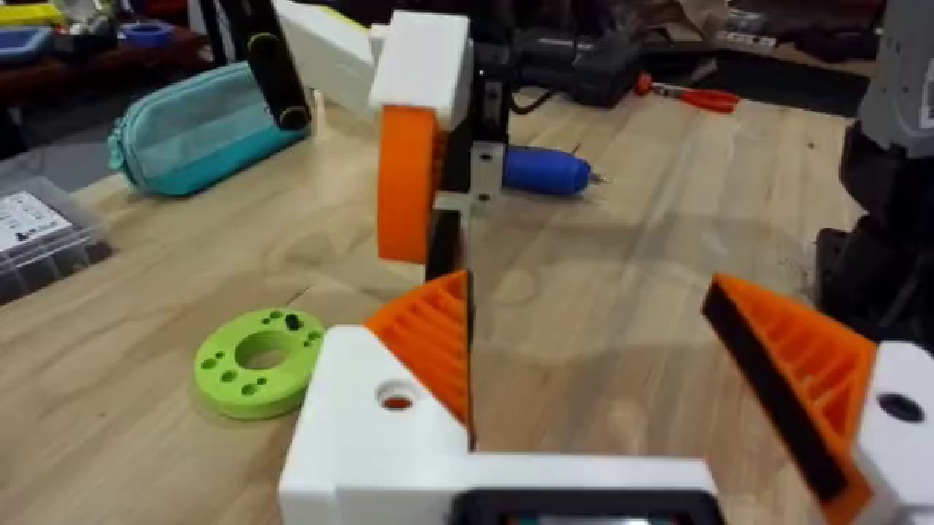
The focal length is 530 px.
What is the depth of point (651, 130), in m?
0.737
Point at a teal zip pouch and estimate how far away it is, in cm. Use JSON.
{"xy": [196, 130], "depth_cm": 56.5}
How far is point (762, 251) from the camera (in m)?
0.507
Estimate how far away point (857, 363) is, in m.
0.110
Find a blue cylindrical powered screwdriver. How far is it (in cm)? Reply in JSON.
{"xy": [543, 169], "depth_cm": 56.1}
